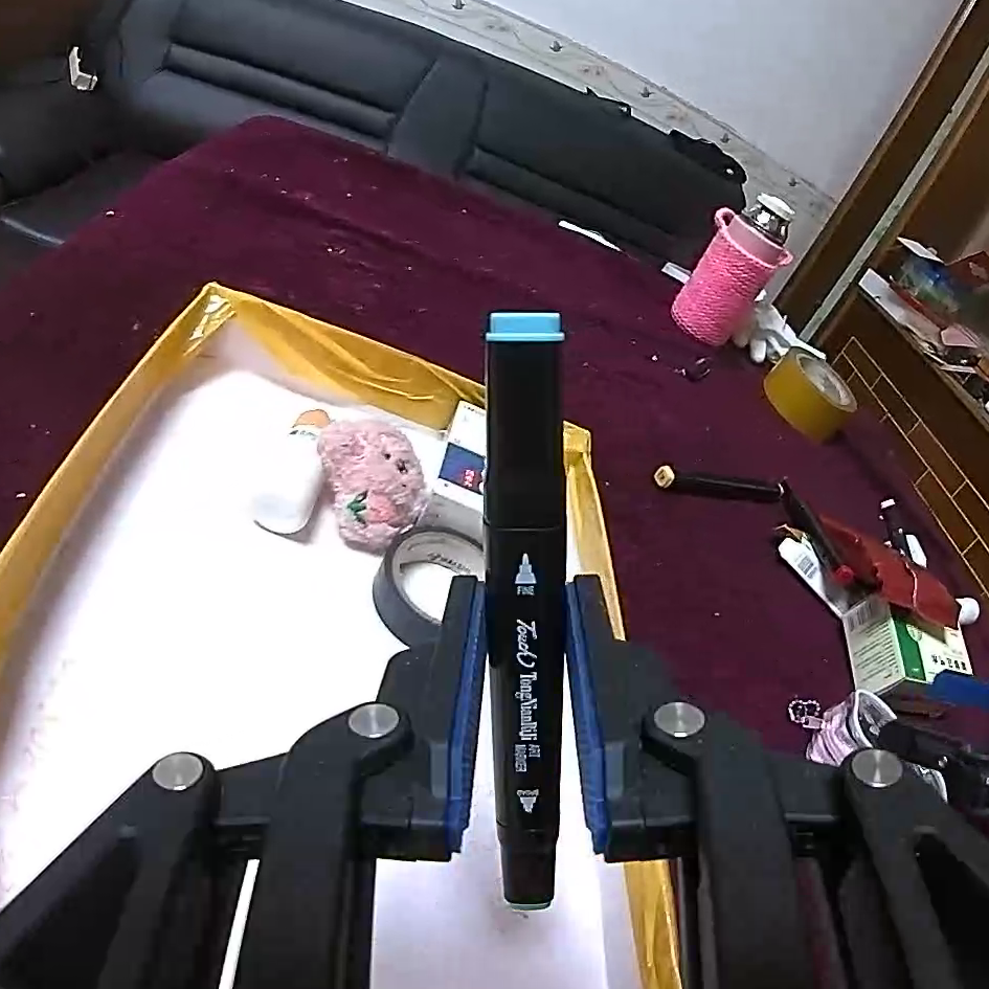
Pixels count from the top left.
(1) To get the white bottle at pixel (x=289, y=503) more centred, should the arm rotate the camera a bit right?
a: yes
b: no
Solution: b: no
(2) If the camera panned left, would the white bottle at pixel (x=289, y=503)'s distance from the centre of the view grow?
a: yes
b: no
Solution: b: no
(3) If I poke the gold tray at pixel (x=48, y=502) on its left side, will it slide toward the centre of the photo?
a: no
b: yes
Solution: b: yes
